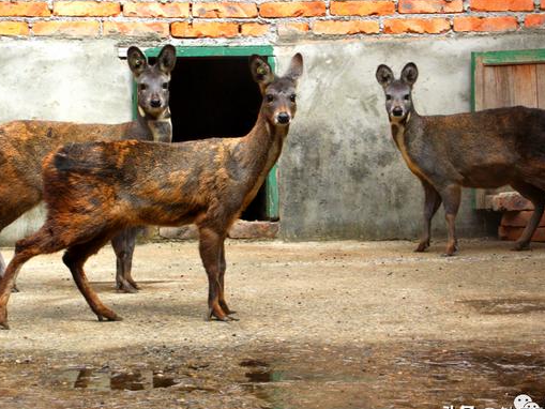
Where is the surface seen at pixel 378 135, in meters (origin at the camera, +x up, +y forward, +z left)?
(0.75, 12.78, -1.15)

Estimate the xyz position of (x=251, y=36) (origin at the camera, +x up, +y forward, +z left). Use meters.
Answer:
(1.80, 12.68, 0.23)

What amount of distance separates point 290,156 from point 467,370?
7.03 m

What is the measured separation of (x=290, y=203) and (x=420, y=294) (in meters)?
4.33

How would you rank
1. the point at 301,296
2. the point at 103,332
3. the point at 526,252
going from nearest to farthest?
the point at 103,332, the point at 301,296, the point at 526,252

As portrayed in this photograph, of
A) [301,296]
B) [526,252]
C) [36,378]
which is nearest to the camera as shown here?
[36,378]

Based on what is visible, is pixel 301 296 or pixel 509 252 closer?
pixel 301 296

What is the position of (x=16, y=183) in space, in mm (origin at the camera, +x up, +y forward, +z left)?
(169, 9582, 2071)

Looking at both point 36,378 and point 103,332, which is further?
point 103,332

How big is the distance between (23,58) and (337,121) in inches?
135

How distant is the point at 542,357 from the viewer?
6296 mm

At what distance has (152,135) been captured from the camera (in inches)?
382

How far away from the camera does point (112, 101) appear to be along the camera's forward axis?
12.7m

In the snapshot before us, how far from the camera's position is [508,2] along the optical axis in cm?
1262

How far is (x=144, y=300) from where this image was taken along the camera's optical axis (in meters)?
8.65

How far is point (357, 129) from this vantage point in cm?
1280

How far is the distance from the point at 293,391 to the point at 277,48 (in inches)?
298

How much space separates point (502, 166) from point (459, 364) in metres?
5.85

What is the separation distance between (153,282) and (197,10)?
3.95 m

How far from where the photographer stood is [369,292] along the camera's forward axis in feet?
29.0

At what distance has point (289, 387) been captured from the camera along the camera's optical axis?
571 cm

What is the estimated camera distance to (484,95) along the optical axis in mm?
12516
